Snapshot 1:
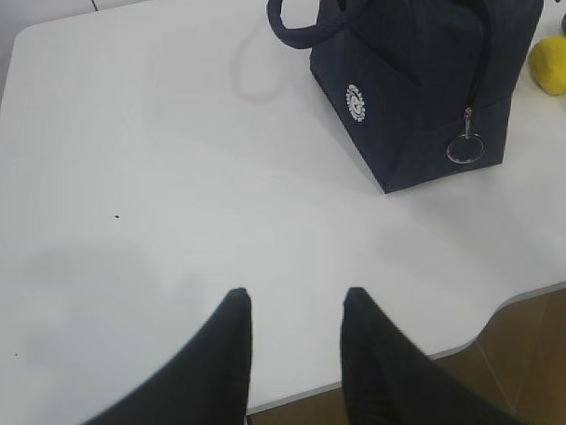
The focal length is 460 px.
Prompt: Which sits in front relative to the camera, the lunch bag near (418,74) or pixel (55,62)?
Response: the lunch bag near (418,74)

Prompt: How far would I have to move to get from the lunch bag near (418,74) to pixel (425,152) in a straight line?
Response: around 3.0 inches

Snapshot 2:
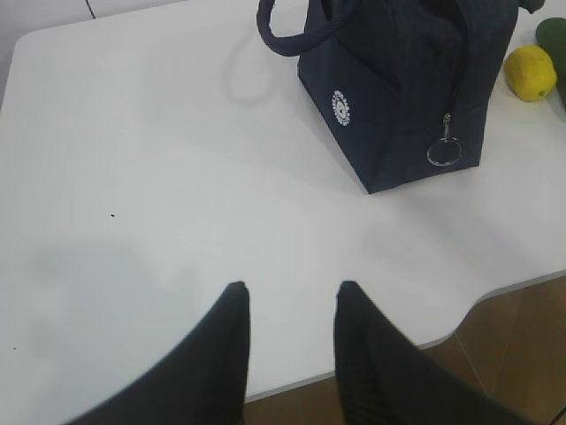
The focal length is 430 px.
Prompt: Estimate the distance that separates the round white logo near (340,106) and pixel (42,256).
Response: around 12.5 inches

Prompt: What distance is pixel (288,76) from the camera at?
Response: around 22.0 inches

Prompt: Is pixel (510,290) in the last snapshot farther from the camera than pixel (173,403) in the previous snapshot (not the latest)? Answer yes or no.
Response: yes

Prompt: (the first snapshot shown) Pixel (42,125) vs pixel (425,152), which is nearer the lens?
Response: pixel (425,152)

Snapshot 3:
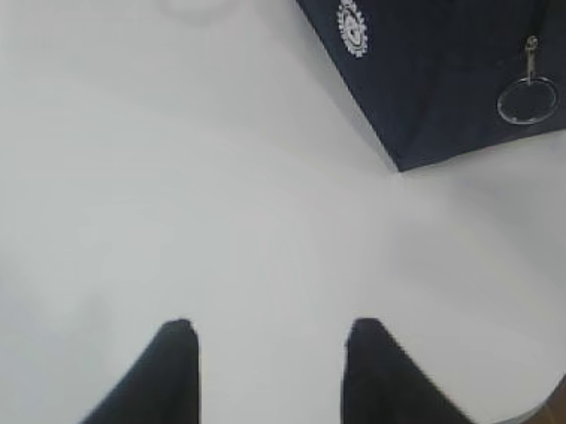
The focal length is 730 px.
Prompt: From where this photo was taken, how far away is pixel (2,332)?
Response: around 15.1 inches

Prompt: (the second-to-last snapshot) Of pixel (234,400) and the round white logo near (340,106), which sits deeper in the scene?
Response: the round white logo near (340,106)

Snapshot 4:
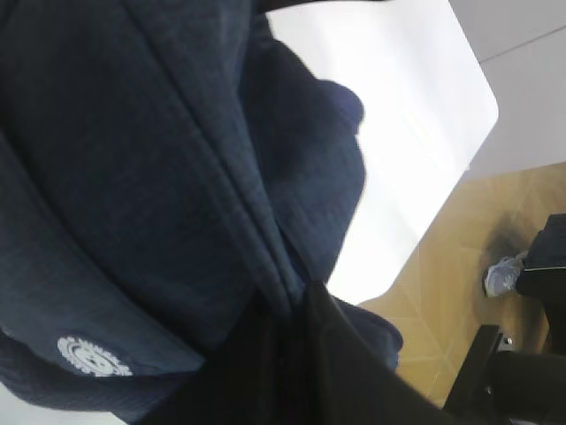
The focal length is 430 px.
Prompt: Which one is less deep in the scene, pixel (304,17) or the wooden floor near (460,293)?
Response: pixel (304,17)

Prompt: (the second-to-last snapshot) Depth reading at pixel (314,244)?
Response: around 16.3 inches

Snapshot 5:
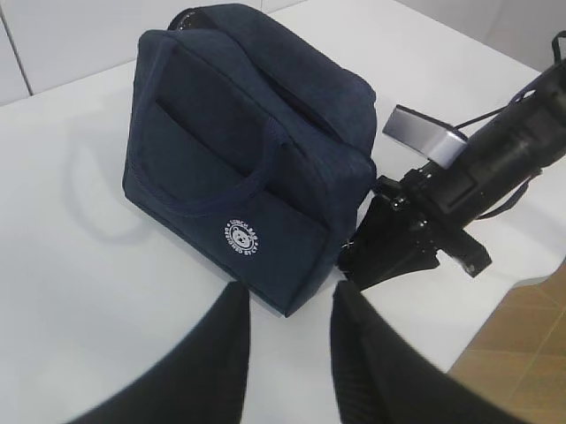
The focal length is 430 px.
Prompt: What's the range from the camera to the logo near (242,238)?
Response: around 14.8 inches

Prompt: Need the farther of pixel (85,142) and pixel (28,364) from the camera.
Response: pixel (85,142)

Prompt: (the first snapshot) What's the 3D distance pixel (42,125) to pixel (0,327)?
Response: around 9.6 inches

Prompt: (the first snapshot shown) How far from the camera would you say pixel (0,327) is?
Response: around 15.0 inches

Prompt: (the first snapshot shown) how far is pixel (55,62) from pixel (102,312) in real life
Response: around 14.9 inches

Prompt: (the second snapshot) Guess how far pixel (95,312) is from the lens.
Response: around 14.7 inches

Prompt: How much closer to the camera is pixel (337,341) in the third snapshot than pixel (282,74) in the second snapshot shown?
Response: 7.2 inches

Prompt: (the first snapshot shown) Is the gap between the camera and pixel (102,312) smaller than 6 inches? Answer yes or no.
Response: no

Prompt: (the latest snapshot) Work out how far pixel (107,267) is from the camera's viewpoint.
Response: around 16.6 inches

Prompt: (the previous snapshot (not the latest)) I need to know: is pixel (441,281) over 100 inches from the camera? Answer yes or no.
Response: no

